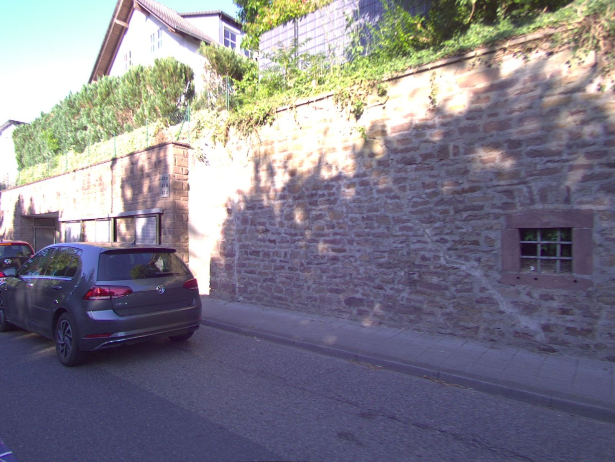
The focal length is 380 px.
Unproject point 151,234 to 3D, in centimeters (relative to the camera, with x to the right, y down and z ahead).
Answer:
(-426, 10, 1016)

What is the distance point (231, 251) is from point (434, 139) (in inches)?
187

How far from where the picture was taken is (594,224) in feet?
15.2

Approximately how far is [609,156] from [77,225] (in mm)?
14447

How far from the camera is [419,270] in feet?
19.0

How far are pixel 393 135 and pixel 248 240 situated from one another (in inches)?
142

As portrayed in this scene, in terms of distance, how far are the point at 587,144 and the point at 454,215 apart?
5.29 ft

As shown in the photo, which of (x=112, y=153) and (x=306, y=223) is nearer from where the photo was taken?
(x=306, y=223)

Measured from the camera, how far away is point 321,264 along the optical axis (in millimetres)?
6904

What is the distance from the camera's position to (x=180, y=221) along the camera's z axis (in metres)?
10.0

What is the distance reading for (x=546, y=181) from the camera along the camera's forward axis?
4.89 meters

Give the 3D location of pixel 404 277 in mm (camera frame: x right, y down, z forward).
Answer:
(1453, 681, 5941)

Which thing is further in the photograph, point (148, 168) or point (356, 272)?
point (148, 168)

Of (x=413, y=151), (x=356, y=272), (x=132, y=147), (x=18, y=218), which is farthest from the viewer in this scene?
(x=18, y=218)

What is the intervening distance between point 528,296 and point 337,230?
2.88 metres

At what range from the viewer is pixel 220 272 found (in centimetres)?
863

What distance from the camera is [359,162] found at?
6.31 meters

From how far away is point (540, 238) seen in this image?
5.49 m

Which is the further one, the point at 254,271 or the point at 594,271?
the point at 254,271

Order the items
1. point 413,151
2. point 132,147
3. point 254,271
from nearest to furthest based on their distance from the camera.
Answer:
1. point 413,151
2. point 254,271
3. point 132,147

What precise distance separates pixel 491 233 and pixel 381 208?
5.12ft

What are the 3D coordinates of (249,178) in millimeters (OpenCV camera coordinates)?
(-1208, -1055, 7811)

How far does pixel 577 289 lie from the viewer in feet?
15.6
